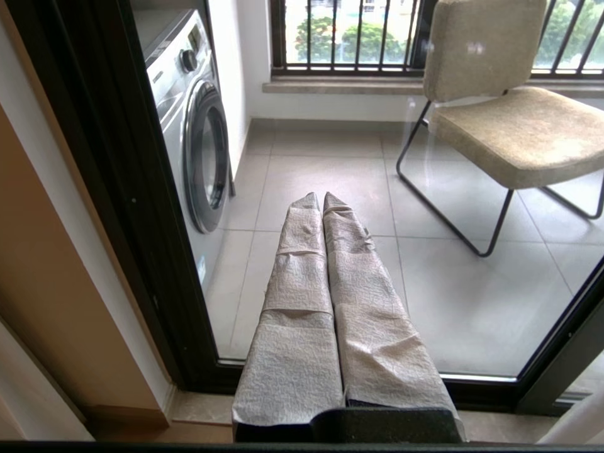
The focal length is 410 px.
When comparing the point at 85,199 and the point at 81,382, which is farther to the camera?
the point at 81,382

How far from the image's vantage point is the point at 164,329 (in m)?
1.021

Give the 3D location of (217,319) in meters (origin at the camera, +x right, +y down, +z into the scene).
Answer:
(-0.298, 0.337, 1.443)

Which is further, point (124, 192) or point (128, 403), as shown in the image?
point (128, 403)

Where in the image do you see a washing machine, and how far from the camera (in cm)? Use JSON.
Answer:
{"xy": [194, 138], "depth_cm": 115.7}

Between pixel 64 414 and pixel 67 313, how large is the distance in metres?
0.343

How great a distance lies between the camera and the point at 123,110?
665mm

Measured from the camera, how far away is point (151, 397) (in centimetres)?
105.4

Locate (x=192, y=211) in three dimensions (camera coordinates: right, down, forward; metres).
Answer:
(-0.312, -0.038, 1.178)

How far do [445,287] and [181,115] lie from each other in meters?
0.947

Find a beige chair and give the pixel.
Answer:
(523, 119)

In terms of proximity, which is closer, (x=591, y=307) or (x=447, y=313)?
(x=591, y=307)

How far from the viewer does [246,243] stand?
65.71 inches

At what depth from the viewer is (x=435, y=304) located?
1319mm

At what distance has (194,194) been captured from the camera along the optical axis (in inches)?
46.56

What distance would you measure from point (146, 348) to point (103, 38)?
2.328 ft

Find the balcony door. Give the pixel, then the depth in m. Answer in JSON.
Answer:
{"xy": [146, 251], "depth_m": 0.882}

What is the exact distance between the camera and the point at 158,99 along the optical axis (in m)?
0.989

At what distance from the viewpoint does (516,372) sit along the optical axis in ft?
4.283

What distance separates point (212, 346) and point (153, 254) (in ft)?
1.303
